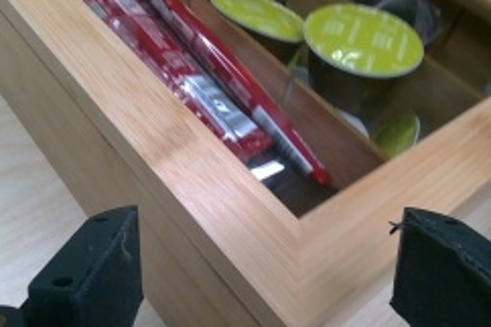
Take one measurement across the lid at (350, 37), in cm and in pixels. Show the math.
Physical size ≈ 5.2 cm
Endpoints: (306, 26), (422, 55)
Size in the image = sqrt((422 - 306)^2 + (55 - 26)^2) = 120 px
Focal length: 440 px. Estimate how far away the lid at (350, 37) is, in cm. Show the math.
Depth = focal length * physical size / size in the image = 440 * 5.2 / 120 = 19.1 cm
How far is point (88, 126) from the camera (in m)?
0.150
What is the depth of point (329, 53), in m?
0.182
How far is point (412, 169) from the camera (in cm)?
14.0
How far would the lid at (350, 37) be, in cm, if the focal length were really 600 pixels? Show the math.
Depth = focal length * physical size / size in the image = 600 * 5.2 / 120 = 26.0 cm
